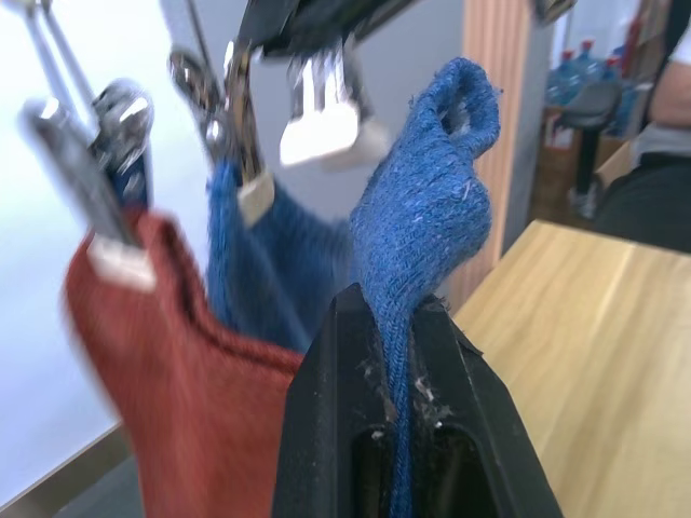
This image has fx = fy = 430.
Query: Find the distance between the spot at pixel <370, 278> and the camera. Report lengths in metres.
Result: 0.079 metres
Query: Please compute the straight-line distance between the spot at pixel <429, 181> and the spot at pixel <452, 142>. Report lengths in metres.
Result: 0.016 metres
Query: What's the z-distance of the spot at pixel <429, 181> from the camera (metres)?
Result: 0.080 metres
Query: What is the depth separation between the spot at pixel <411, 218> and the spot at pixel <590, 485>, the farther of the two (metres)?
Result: 0.160 metres
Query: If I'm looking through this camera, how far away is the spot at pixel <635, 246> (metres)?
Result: 0.403 metres
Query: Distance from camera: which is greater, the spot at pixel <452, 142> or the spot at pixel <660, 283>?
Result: the spot at pixel <660, 283>
